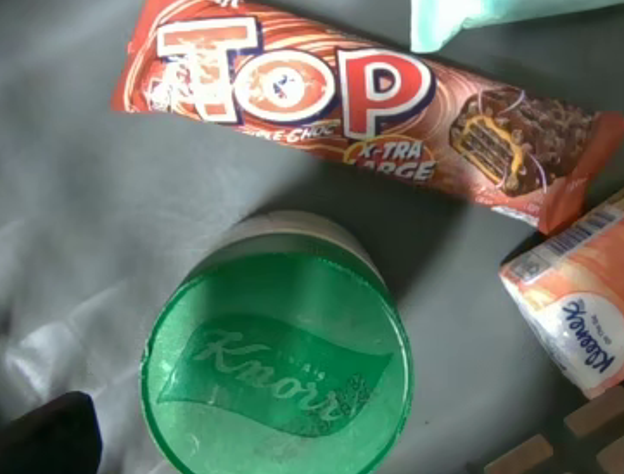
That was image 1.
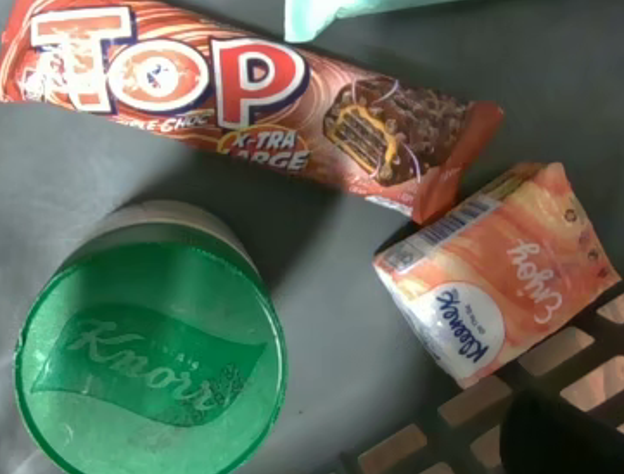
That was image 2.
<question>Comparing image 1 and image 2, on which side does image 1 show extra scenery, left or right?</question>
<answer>Left</answer>
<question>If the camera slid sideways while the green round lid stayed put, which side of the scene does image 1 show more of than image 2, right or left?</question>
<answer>Left</answer>
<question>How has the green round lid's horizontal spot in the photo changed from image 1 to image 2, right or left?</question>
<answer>Left</answer>
